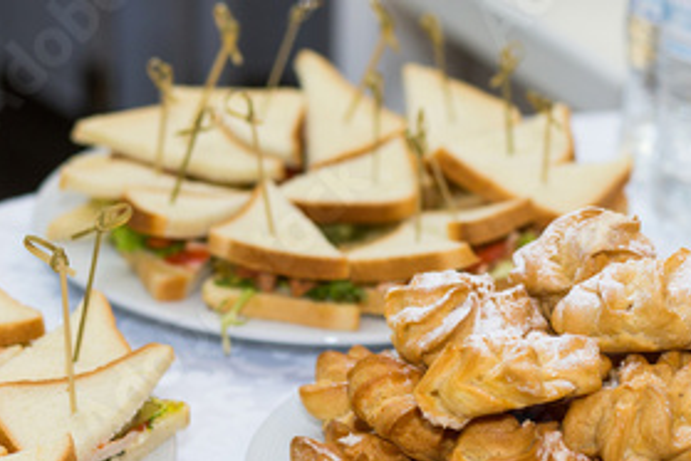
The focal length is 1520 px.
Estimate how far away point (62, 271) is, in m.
2.028
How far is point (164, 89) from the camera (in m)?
2.986
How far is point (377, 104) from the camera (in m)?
3.145
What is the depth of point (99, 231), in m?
2.088
